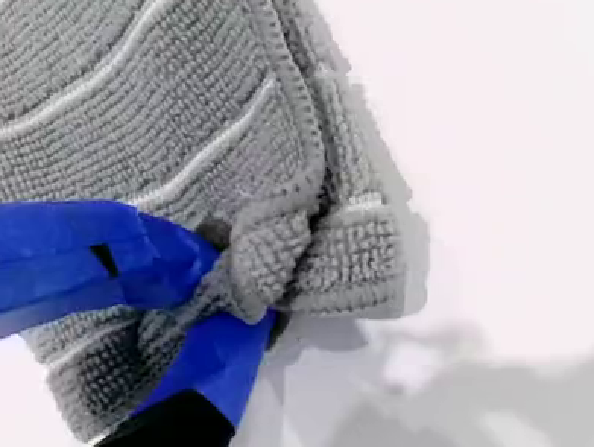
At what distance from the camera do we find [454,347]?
129 mm

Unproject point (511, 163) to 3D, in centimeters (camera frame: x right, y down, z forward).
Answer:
(3.7, -1.0, 11.7)

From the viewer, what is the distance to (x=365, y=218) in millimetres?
128

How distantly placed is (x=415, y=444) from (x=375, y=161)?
0.058 m

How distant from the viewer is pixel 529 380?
0.405 feet

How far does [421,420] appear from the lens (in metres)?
0.137

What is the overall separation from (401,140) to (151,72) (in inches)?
2.35

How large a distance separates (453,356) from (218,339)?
0.146 feet

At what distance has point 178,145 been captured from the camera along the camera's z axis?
0.152 m

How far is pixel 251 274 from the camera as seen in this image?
0.129 metres

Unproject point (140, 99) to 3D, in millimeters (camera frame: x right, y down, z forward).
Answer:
(-35, -28, 154)

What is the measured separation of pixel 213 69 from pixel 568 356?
89mm

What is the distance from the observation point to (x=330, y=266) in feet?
0.432

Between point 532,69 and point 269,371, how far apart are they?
84mm

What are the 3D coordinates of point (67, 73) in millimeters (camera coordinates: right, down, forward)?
(-54, -35, 162)

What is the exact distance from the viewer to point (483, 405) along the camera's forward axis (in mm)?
129

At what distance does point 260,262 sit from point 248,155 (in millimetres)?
26

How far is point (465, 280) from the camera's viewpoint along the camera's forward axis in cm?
12.5
